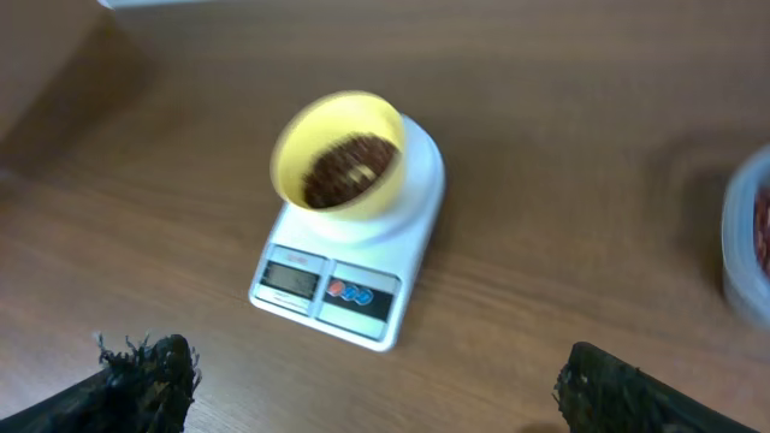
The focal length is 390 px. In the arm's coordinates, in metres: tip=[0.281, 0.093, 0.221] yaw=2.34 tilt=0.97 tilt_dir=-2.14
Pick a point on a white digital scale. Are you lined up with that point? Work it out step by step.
White digital scale: pixel (338, 266)
Where the gripper would land if it went straight down: (481, 406)
Gap right in the image ≈ -0.111 m
Gap up in the image ≈ 0.115 m
Image right, in the arm's axes = (cos(yaw), sin(yaw)) = (cos(2.34), sin(2.34)) = (-0.696, 0.718)
Image up, in the arm's axes = (-sin(yaw), cos(yaw)) = (-0.718, -0.696)
Move = gap right · image right + gap up · image up = -0.111 · (-0.696, 0.718) + 0.115 · (-0.718, -0.696) = (-0.005, -0.160) m
New position = tip + move = (0.281, 0.093) + (-0.005, -0.160) = (0.276, -0.067) m
Distance to move = √((-0.005)² + (-0.160)²) = 0.160 m
Lined up (within 0.02 m)? 0.160 ≥ 0.02, so no
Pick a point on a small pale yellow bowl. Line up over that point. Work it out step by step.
Small pale yellow bowl: pixel (349, 113)
Where the gripper would land if it went straight down: (481, 406)
Gap right in the image ≈ -0.086 m
Gap up in the image ≈ 0.246 m
Image right, in the arm's axes = (cos(yaw), sin(yaw)) = (cos(2.34), sin(2.34)) = (-0.696, 0.718)
Image up, in the arm's axes = (-sin(yaw), cos(yaw)) = (-0.718, -0.696)
Move = gap right · image right + gap up · image up = -0.086 · (-0.696, 0.718) + 0.246 · (-0.718, -0.696) = (-0.117, -0.233) m
New position = tip + move = (0.281, 0.093) + (-0.117, -0.233) = (0.164, -0.140) m
Distance to move = √((-0.117)² + (-0.233)²) = 0.261 m
Lined up before the move (within 0.02 m)? 0.261 ≥ 0.02, so no
